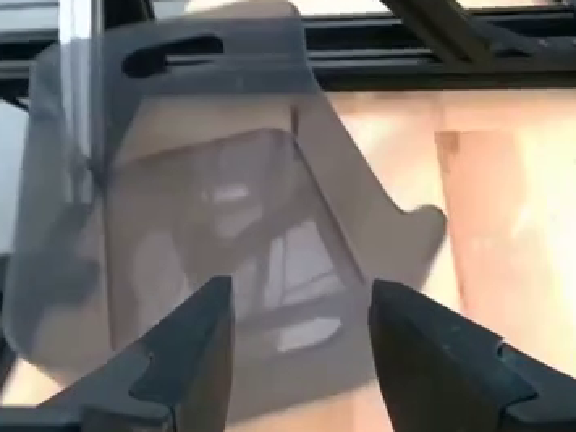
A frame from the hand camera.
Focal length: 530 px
Give the 3D distance separating the translucent grey basket @ x=182, y=188 and the spot at x=424, y=251.
about 13.6 cm
Give the 3D distance separating the spot at x=500, y=230 and the spot at x=196, y=80.
about 20.2 cm
Give the 3D distance separating the spot at x=482, y=272 and the spot at x=190, y=327.
about 19.6 cm
Give the 3D distance separating the spot at x=389, y=217 and the spot at x=86, y=102.
about 17.7 cm
the depth at the translucent grey basket @ x=182, y=188?
about 29.4 cm
Depth difference? the spot at x=196, y=80 vs. the spot at x=389, y=217.
about 6.1 cm
How far does the spot at x=424, y=251 lie from the point of view of this shot?
about 25.5 cm
